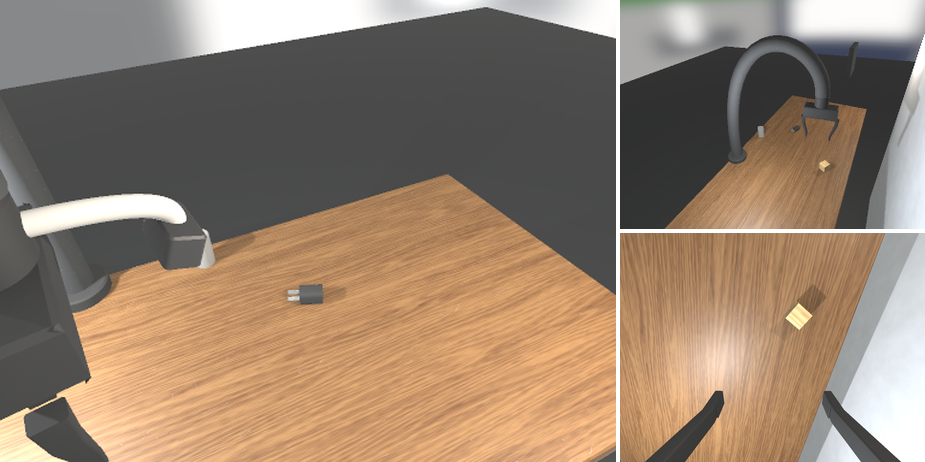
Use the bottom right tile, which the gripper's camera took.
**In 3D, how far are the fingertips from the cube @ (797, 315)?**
17.0cm.

